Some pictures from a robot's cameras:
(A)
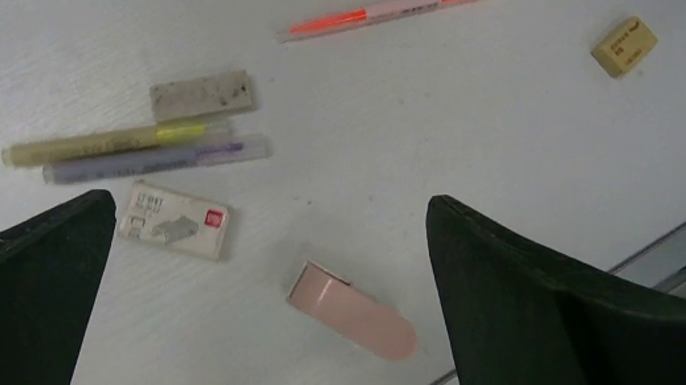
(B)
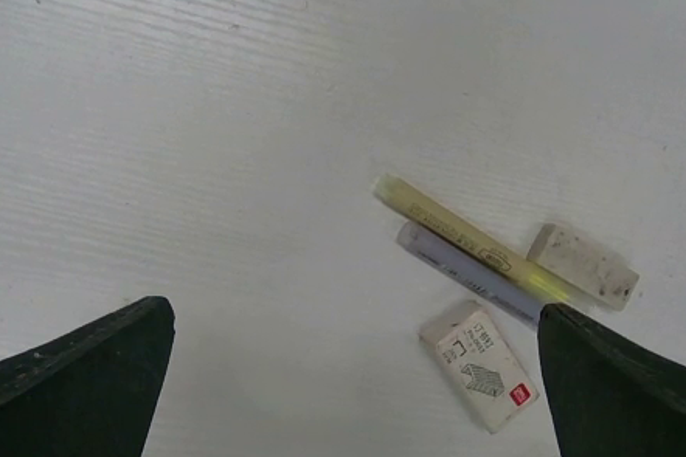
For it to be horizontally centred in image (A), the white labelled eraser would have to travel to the right.
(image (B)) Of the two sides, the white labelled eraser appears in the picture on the right.
